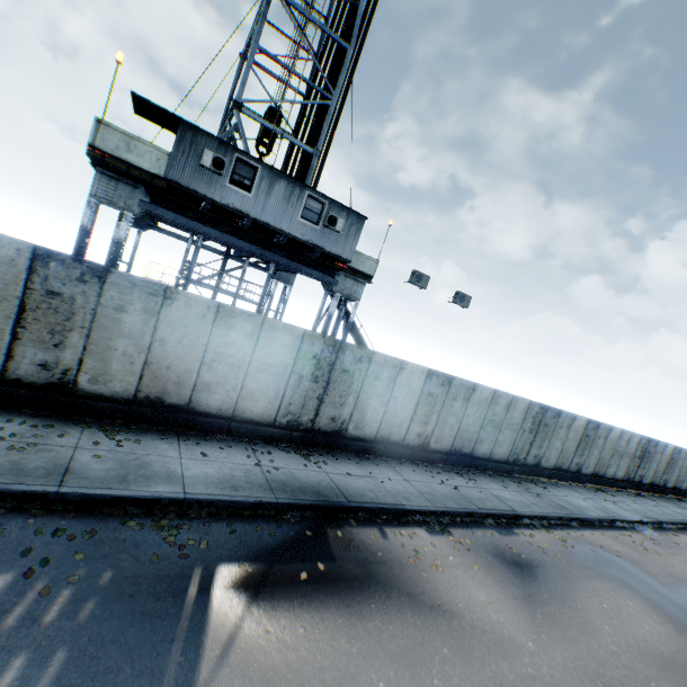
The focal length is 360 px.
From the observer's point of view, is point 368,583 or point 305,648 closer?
point 305,648

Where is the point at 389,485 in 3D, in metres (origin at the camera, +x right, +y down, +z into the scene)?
(1.30, 4.09, 10.25)

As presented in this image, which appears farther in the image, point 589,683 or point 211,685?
point 589,683

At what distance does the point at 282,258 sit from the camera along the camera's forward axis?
14.4 meters

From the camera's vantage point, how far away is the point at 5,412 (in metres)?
7.20

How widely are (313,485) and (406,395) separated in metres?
4.95

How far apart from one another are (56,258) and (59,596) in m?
6.23

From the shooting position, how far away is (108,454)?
7.03 metres

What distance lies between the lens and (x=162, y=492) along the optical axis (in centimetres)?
646

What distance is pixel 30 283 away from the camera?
724cm

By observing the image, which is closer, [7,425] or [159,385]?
[7,425]

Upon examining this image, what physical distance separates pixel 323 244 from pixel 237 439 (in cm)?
775

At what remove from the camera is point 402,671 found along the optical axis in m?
4.83

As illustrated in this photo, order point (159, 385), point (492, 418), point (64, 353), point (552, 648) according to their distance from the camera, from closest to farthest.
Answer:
point (552, 648), point (64, 353), point (159, 385), point (492, 418)

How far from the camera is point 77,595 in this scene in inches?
169

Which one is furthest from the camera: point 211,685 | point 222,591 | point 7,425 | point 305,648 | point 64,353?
point 64,353

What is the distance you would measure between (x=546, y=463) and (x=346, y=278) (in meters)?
12.9

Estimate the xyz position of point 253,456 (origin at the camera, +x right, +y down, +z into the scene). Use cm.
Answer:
(-229, 290, 912)

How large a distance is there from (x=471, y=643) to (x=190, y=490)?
5482mm

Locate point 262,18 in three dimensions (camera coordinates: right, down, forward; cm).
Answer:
(-321, -1288, 1449)

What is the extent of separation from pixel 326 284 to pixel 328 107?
8.79 m

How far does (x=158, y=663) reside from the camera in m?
3.88

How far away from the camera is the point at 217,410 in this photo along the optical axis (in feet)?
31.3
